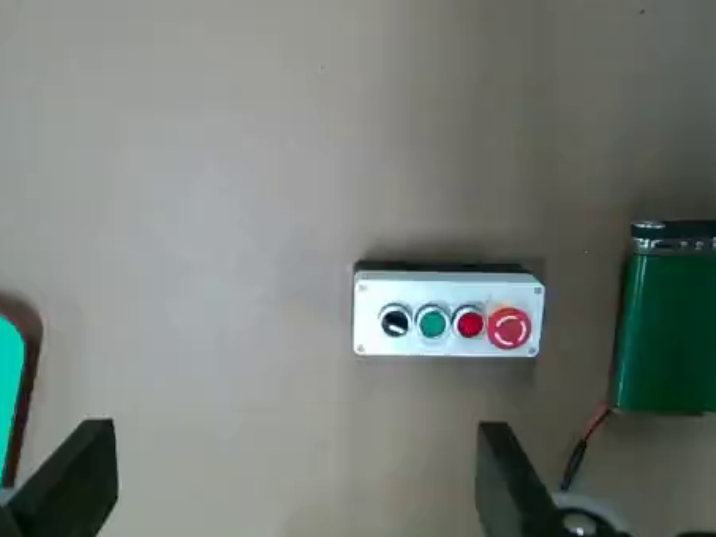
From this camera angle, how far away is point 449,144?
585 millimetres

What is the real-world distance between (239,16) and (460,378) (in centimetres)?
42.0

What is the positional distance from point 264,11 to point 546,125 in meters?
0.285

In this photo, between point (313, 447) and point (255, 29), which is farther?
point (313, 447)

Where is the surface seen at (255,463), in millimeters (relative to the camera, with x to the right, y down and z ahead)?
(-111, 210, 670)

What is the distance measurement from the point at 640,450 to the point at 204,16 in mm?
630

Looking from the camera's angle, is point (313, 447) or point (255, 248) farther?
point (313, 447)

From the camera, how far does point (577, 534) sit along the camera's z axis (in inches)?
3.82

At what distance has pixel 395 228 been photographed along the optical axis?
60.6 centimetres

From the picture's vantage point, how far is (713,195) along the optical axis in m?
0.605

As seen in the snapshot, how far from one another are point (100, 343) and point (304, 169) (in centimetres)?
27.9

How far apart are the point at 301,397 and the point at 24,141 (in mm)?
376

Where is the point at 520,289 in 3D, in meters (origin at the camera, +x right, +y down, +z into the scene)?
(0.145, 0.018, 0.556)

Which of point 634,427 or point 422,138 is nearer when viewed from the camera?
point 422,138

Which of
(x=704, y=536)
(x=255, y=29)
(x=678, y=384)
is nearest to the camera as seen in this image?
(x=704, y=536)

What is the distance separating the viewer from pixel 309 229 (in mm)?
604

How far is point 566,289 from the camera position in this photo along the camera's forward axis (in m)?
0.627

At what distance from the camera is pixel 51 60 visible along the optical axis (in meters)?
0.553

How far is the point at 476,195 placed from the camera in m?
0.599

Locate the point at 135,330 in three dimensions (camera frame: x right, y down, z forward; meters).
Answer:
(-0.230, 0.064, 0.627)

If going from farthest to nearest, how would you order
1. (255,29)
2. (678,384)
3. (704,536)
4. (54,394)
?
1. (54,394)
2. (678,384)
3. (255,29)
4. (704,536)

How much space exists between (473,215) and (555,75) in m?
0.152

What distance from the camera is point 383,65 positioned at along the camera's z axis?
564 millimetres
